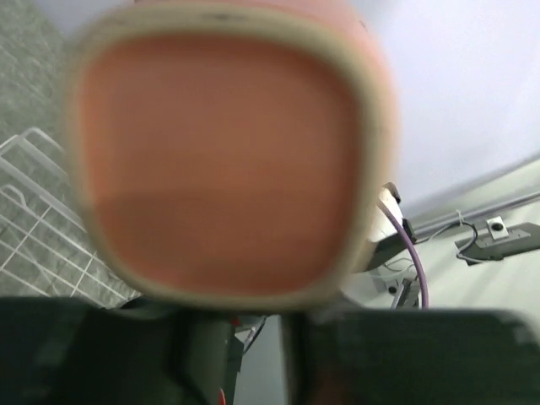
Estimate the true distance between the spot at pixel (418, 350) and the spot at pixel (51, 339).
4.0 centimetres
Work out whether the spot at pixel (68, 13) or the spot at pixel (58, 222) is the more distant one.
the spot at pixel (68, 13)
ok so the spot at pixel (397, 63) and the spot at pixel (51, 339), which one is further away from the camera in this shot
the spot at pixel (397, 63)
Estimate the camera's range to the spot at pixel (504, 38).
65.8 centimetres
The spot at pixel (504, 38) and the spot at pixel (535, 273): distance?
92.6 centimetres
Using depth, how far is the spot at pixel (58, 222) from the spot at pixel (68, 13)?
43.9 centimetres
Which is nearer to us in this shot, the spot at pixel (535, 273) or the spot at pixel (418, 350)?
the spot at pixel (418, 350)
